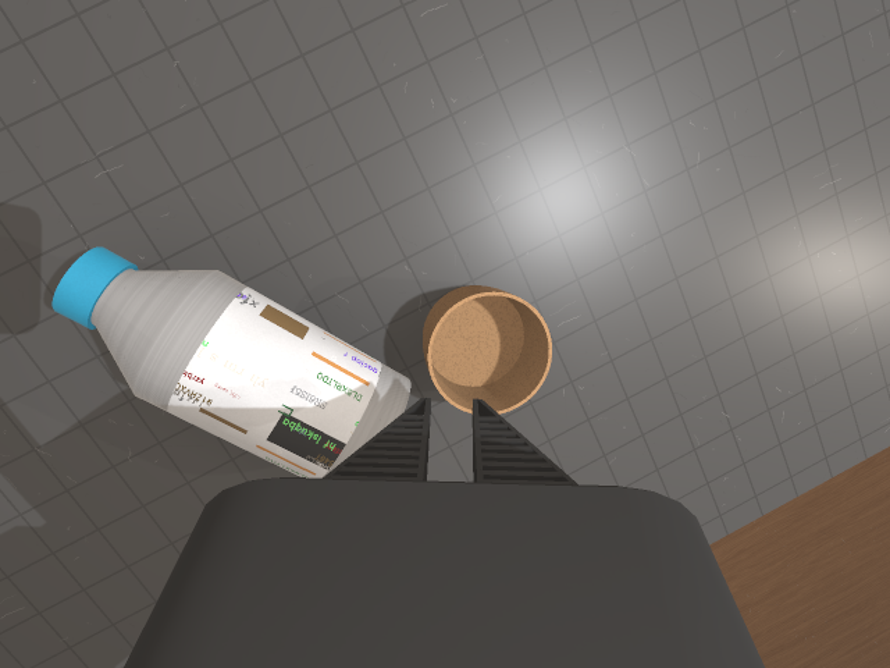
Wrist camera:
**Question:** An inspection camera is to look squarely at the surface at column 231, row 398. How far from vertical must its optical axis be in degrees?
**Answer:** 6

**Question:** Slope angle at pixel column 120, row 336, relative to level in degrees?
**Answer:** 35

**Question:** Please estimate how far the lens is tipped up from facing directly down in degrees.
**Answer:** 15

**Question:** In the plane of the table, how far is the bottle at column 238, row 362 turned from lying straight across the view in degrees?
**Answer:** 33

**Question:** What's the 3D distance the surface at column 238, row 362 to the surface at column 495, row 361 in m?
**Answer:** 0.124

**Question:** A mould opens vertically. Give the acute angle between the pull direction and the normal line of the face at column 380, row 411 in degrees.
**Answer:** 38

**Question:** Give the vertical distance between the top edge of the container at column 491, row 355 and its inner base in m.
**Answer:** 0.033

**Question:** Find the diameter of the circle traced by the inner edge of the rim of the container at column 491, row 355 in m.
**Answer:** 0.052

